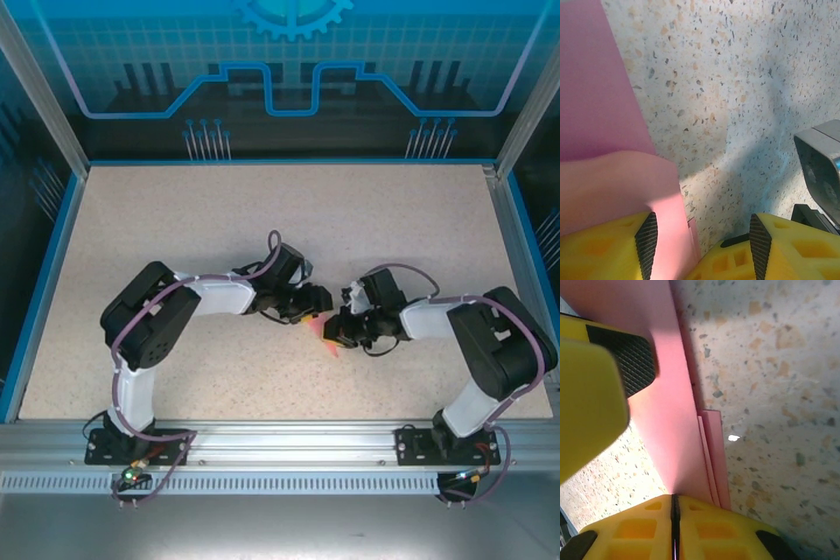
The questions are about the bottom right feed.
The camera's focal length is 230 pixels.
> side-to-side offset of the paper at [660, 406] from fingertips
Left: 0.6 cm
> how far in front of the tool tip is the paper at [660, 406], along the approach
1.1 cm
